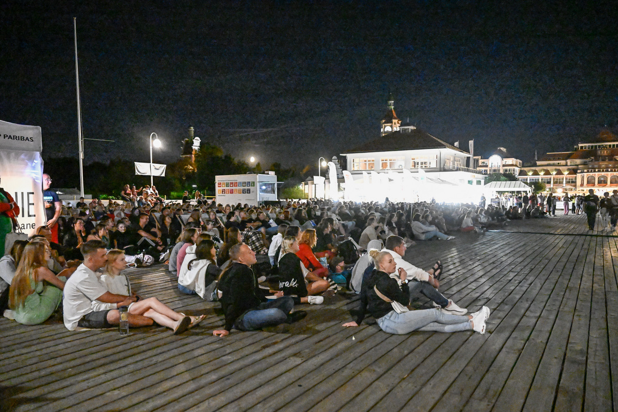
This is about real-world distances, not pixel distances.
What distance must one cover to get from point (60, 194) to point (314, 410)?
32.3 meters

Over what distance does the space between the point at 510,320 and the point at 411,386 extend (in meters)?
2.43

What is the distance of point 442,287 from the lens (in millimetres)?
6785

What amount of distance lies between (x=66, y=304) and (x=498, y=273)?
7618mm

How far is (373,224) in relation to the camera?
9414mm

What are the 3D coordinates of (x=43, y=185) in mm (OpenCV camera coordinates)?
(-5223, -410, 7395)

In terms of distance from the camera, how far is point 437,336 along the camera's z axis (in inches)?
168

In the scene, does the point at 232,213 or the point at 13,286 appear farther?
the point at 232,213

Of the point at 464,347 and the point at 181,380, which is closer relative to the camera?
the point at 181,380

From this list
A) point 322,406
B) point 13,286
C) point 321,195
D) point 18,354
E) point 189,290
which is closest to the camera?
point 322,406

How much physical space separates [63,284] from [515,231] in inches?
644

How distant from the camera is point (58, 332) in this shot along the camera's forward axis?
14.8 ft

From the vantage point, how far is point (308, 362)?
365 cm

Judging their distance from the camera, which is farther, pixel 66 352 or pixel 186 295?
pixel 186 295

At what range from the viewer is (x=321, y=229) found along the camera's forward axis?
28.4ft

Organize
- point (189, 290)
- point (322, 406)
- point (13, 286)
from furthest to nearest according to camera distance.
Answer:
point (189, 290), point (13, 286), point (322, 406)

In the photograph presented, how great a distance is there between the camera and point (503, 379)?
130 inches

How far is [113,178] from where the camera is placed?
52875 mm

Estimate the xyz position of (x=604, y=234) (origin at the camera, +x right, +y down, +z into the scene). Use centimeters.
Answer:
(1192, 113, 1514)

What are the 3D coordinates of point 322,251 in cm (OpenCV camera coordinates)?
(29, 100, 823)

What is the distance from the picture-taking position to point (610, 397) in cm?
304

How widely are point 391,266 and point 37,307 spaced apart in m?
4.42

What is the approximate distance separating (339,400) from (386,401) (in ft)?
1.21
